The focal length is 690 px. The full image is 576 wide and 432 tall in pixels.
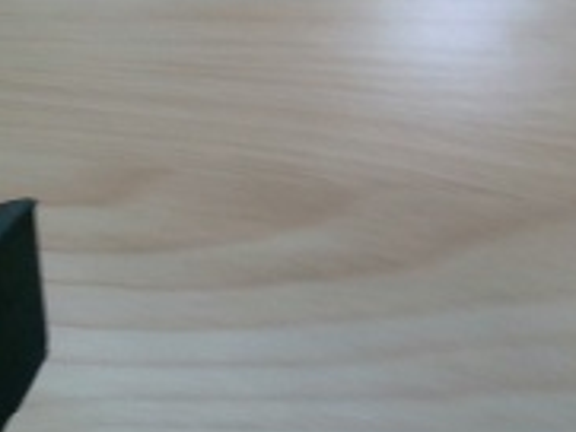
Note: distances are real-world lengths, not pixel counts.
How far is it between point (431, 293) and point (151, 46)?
0.12 m

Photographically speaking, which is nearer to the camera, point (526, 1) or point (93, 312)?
point (93, 312)

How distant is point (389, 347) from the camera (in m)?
0.15

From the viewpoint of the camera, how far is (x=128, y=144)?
0.19 meters

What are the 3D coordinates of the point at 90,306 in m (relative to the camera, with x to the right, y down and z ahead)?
(-0.046, 0.021, 0.160)

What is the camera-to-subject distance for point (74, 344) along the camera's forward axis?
6.10 inches

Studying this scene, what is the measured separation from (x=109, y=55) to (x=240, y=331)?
0.10m

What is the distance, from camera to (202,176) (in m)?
0.18

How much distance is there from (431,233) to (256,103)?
0.06 metres

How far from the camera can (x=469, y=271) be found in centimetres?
16.1

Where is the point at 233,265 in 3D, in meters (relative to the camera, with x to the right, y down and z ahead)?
(-0.013, 0.012, 0.165)

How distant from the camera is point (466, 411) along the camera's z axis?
0.467 ft

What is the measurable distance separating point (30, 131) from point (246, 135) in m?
0.06

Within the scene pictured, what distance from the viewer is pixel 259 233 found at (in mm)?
170

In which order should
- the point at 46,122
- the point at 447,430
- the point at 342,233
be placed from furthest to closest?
the point at 46,122 > the point at 342,233 > the point at 447,430

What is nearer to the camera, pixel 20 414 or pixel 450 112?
pixel 20 414

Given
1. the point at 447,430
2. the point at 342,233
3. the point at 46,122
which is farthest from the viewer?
the point at 46,122

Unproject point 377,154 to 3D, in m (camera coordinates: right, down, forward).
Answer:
(0.023, -0.016, 0.182)

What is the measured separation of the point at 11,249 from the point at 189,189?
97 millimetres

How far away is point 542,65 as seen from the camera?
19.8cm

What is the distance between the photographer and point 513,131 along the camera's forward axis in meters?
0.18

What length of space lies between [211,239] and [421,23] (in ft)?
0.32
